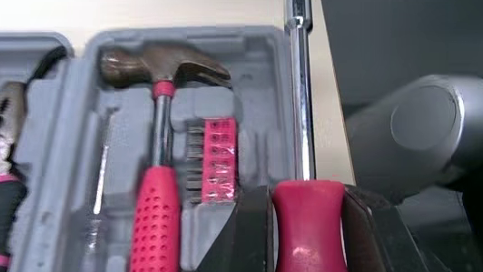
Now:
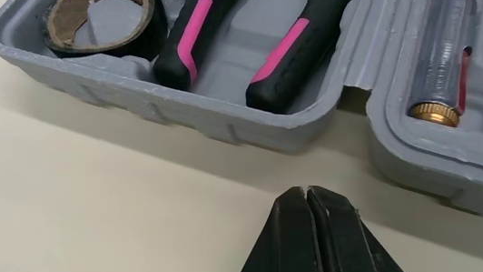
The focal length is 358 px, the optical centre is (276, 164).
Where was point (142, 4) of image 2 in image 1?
out of view
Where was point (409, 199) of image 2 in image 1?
out of view
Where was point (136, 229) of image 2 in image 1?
out of view
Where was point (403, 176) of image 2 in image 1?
out of view
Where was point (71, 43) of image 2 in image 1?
out of view
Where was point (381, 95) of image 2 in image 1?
out of view
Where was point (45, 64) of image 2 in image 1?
out of view
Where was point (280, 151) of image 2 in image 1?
out of view
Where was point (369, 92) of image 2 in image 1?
out of view
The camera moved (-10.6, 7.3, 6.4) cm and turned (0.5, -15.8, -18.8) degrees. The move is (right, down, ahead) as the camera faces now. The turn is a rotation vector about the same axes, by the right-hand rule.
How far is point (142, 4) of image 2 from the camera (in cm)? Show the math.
Same point in image 1: out of view, so can't triangulate
Depth by eye ≈ 12.8 cm
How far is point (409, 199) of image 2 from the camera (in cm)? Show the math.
Same point in image 1: out of view, so can't triangulate
Depth by eye ≈ 10.0 cm
